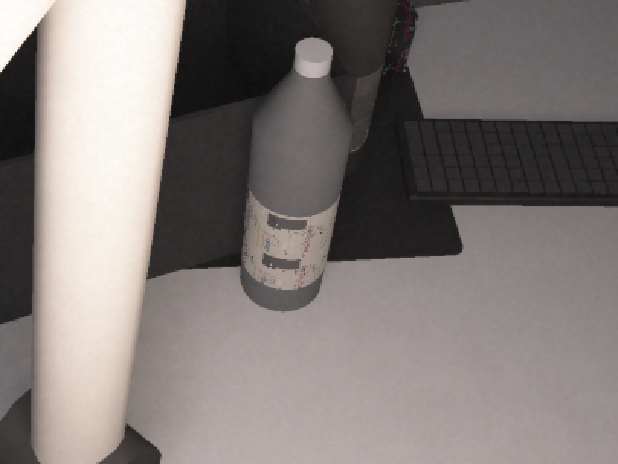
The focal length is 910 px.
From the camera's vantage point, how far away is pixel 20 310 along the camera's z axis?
35.45 inches

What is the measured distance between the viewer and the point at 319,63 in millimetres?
729

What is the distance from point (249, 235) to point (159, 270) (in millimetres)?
125

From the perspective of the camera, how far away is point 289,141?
76.6 cm

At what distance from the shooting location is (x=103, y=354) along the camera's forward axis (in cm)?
53.0

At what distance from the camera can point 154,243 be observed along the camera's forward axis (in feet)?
3.00

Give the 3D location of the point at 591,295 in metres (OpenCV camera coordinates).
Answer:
(0.307, 0.069, 1.011)

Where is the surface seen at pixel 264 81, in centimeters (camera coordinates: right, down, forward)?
(-5.2, -17.5, 107.1)

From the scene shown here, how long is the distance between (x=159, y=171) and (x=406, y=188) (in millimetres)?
629

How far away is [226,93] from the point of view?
1.14 m

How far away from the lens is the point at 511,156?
111.0 centimetres

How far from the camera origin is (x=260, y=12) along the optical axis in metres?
1.02
